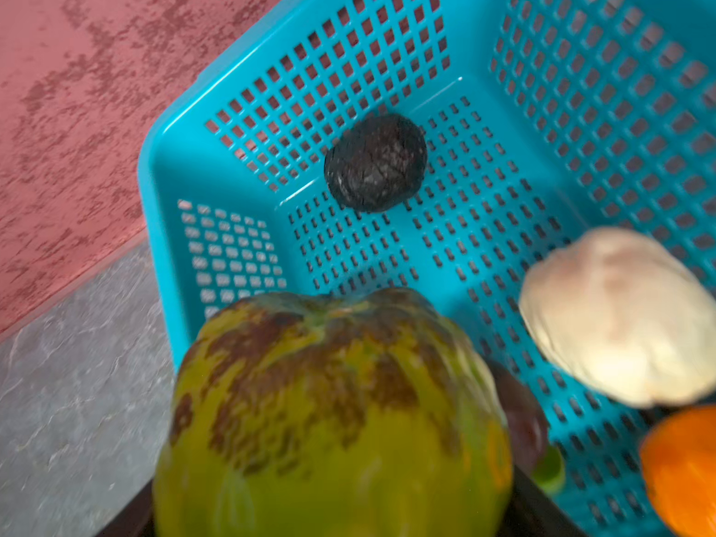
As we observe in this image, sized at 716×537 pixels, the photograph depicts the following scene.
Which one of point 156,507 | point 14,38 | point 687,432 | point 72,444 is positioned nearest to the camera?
point 156,507

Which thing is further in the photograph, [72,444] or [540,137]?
[72,444]

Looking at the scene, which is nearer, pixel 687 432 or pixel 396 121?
pixel 687 432

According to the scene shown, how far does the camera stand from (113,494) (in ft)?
0.92

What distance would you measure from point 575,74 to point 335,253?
0.574 feet

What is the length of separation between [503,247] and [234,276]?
18.0 cm

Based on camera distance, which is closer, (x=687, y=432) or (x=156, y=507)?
(x=156, y=507)

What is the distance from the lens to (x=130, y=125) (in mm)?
243

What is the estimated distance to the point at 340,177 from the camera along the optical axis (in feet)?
0.69

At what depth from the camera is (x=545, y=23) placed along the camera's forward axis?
0.17 metres

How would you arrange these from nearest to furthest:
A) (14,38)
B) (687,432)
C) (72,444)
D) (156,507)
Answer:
(156,507) < (687,432) < (14,38) < (72,444)

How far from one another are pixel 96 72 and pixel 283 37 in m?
0.14

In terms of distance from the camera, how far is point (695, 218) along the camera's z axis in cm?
14.6

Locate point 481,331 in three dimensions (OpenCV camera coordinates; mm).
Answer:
(79, 38, 209)

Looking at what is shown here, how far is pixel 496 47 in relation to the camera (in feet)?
0.68

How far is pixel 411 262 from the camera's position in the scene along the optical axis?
0.23 m

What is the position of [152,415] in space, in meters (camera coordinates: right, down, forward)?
(-0.196, 0.132, 0.282)

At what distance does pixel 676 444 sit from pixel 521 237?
0.378ft

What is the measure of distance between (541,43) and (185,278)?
0.764 ft

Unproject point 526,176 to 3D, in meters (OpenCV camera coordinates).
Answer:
(0.112, -0.058, 0.217)

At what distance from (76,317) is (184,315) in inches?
11.98

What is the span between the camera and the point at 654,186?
0.517ft

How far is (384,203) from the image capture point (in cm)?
21.2
